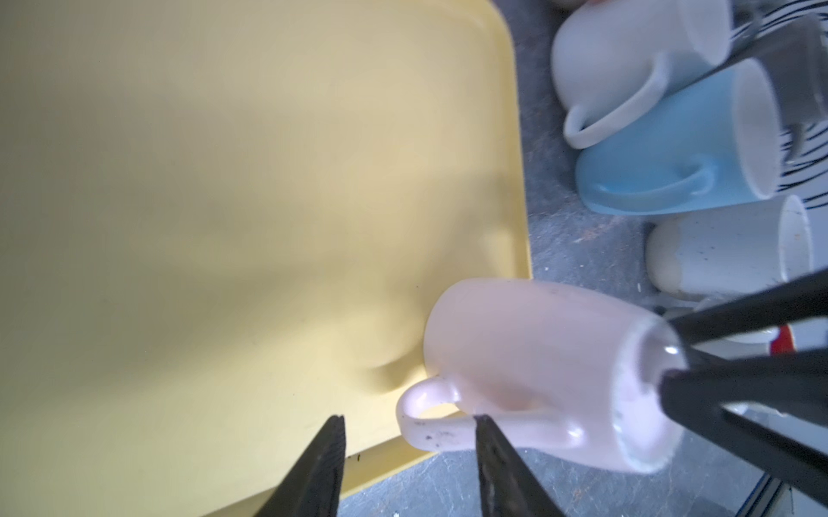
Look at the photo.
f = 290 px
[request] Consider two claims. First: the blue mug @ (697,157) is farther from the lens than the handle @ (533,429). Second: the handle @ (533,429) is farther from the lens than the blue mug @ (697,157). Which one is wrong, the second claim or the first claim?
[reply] The second claim
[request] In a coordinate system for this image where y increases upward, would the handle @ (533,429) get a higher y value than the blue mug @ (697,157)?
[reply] No
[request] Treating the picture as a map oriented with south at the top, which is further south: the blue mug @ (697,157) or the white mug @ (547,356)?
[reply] The blue mug
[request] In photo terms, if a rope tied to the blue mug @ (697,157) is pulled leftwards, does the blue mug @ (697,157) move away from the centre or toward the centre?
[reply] Toward the centre
